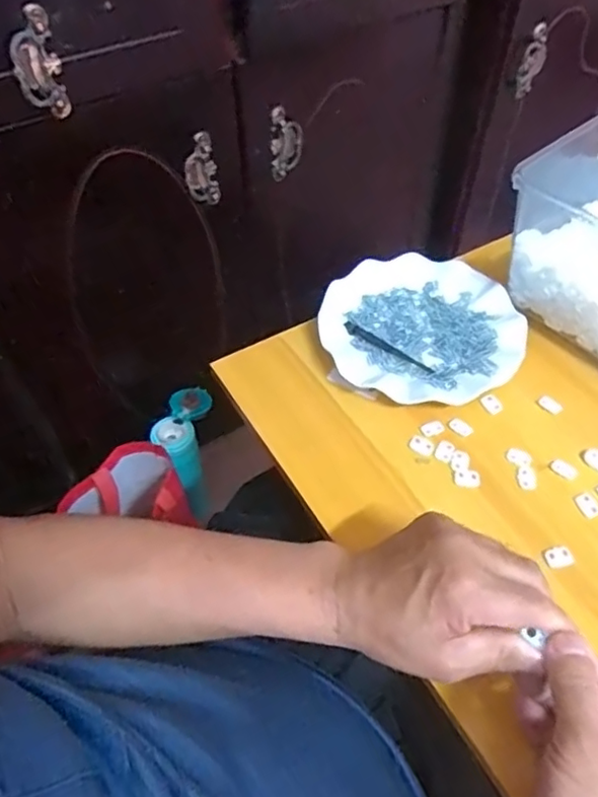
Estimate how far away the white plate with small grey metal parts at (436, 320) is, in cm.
57.4
